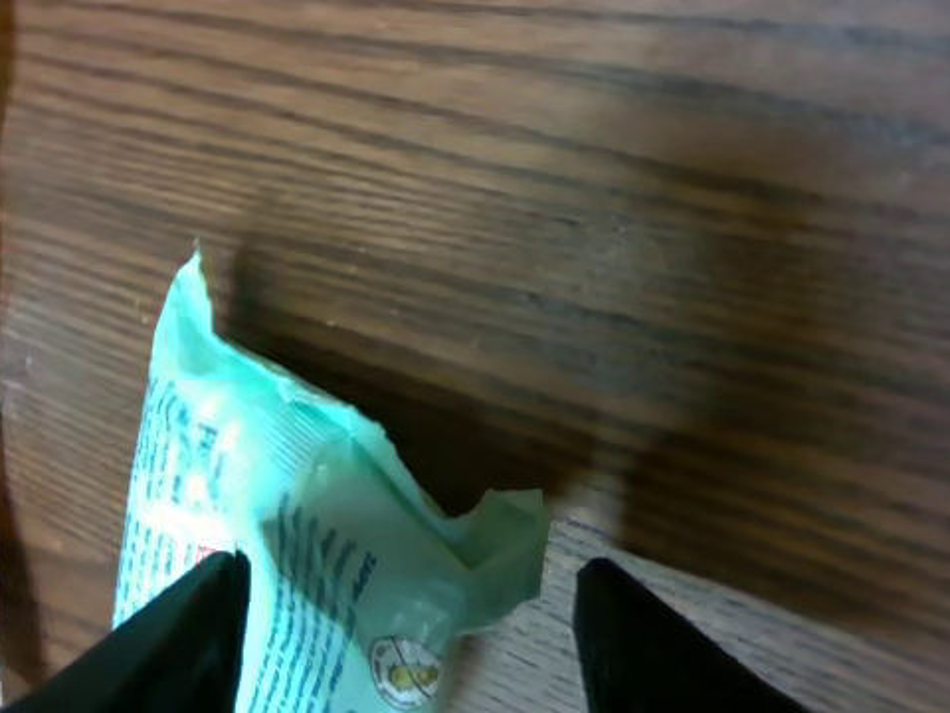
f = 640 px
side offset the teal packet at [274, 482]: left by 2.0 centimetres
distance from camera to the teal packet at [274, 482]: 9.2 centimetres
